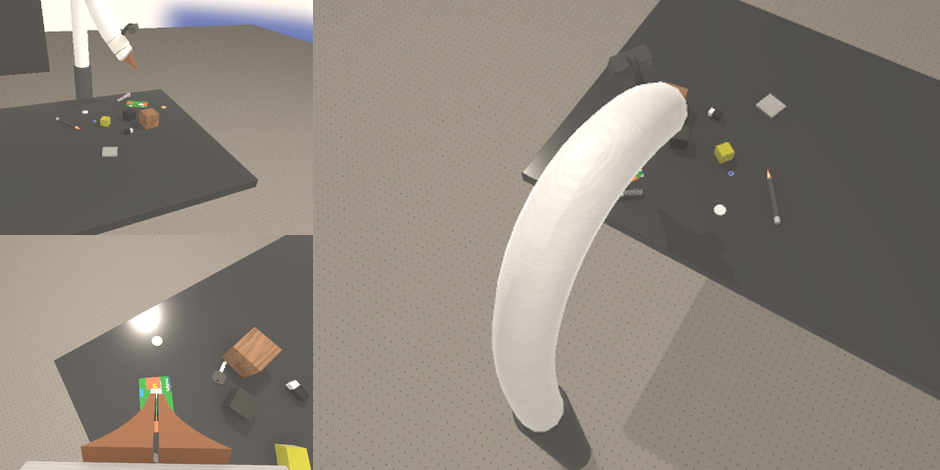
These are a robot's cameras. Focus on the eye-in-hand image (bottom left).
- the coin @ (x=156, y=341) distance along gripper axis: 19 centimetres
- pre-approach end effector alignment for the block @ (x=292, y=457): right 18 centimetres, down 13 centimetres
- jaw tip to the plug @ (x=298, y=391) distance: 26 centimetres
- gripper advance to level with the key @ (x=219, y=375): 15 centimetres
- TCP advance needed to reach the block @ (x=292, y=457): 5 centimetres
- axial distance tip to the cube @ (x=251, y=354): 12 centimetres
